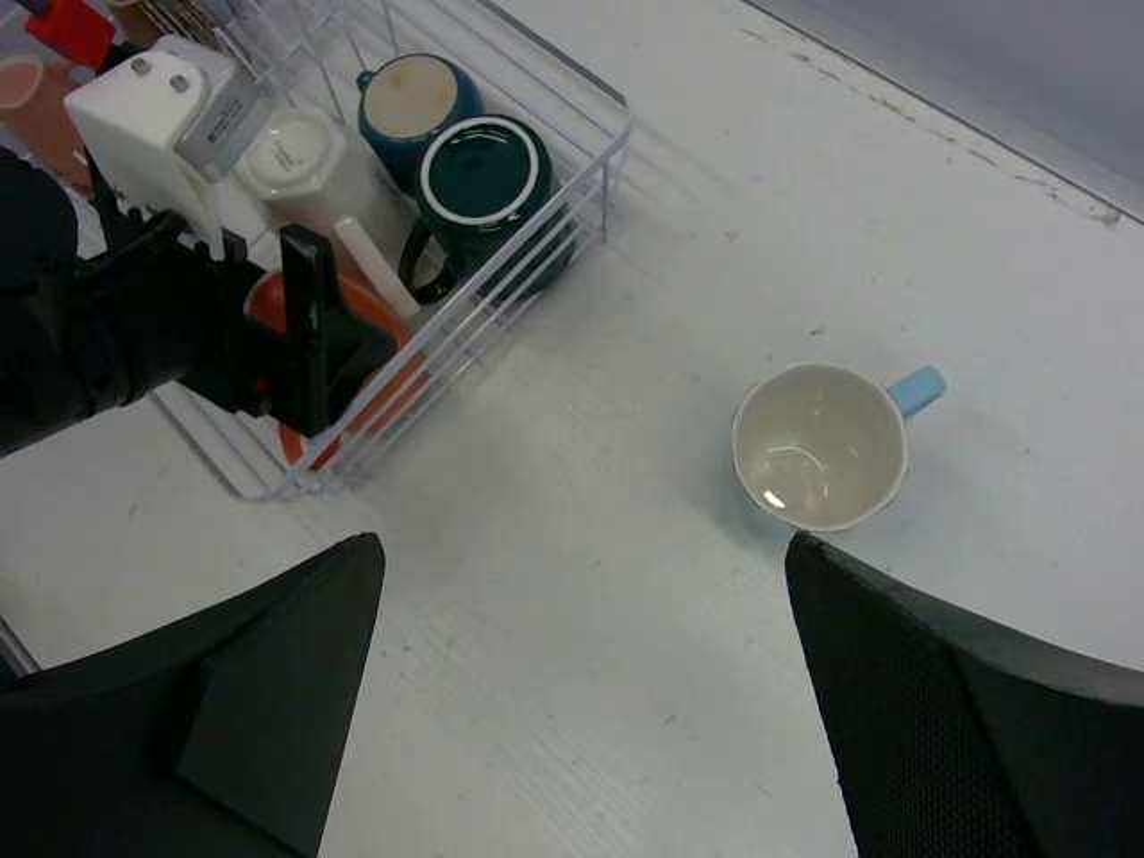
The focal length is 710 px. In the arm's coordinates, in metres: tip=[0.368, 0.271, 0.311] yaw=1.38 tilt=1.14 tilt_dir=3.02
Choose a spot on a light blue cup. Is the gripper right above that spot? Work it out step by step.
Light blue cup: at (823, 447)
Going straight down, the gripper lands at: (654, 591)
Offset right in the picture ≈ 0.096 m
Offset up in the picture ≈ 0.073 m
Picture right, in the arm's axes = (cos(yaw), sin(yaw)) = (cos(1.38), sin(1.38)) = (0.190, 0.982)
Picture up, in the arm's axes = (-sin(yaw), cos(yaw)) = (-0.982, 0.190)
Move = offset right * picture right + offset up * picture up = 0.096 * (0.190, 0.982) + 0.073 * (-0.982, 0.190) = (-0.053, 0.108) m
Goal = tip + move = (0.368, 0.271) + (-0.053, 0.108) = (0.315, 0.379) m
Length of the move = sqrt((-0.053)^2 + 0.108^2) = 0.120 m
Lined up (within 0.02 m)? 0.120 >= 0.02, so no
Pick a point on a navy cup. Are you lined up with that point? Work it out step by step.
Navy cup: at (410, 100)
Going straight down, the gripper lands at: (654, 591)
Offset right in the picture ≈ -0.141 m
Offset up in the picture ≈ 0.299 m
Picture right, in the arm's axes = (cos(yaw), sin(yaw)) = (cos(1.38), sin(1.38)) = (0.190, 0.982)
Picture up, in the arm's axes = (-sin(yaw), cos(yaw)) = (-0.982, 0.190)
Move = offset right * picture right + offset up * picture up = -0.141 * (0.190, 0.982) + 0.299 * (-0.982, 0.190) = (-0.320, -0.082) m
Goal = tip + move = (0.368, 0.271) + (-0.320, -0.082) = (0.048, 0.189) m
Length of the move = sqrt((-0.320)^2 + (-0.082)^2) = 0.330 m
Lined up (within 0.02 m)? 0.330 >= 0.02, so no
